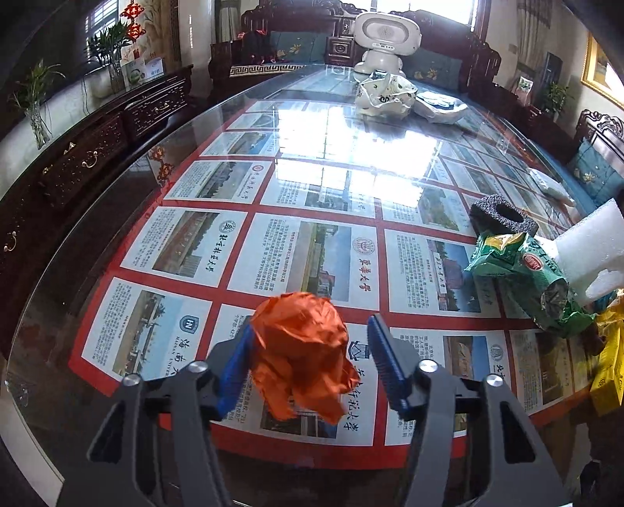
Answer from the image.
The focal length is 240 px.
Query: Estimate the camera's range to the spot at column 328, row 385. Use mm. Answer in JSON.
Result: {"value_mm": 83}
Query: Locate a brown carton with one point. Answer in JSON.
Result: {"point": null}
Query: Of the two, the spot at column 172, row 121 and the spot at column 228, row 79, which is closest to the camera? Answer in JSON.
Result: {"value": "spot at column 172, row 121"}
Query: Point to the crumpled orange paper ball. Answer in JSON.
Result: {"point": [302, 351]}
